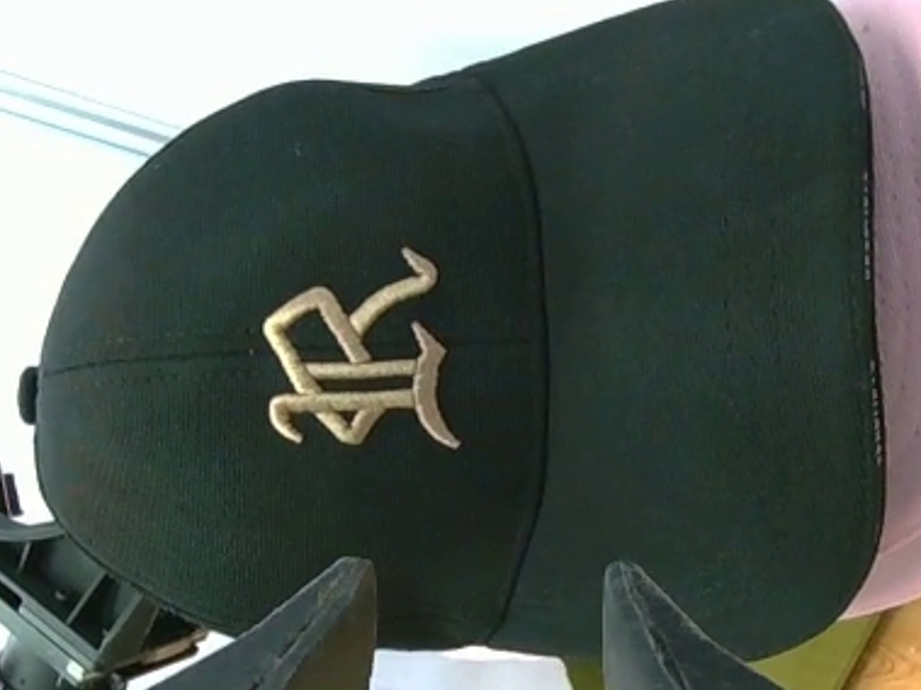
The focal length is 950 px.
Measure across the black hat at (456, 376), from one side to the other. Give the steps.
Real size ≈ 15.5 cm
Edges: (444, 76), (467, 642)
Size in the image = √((467 - 444)² + (642 - 76)²) = 566 px
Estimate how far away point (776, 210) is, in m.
0.177
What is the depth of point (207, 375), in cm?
21.1
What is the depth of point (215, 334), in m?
0.211
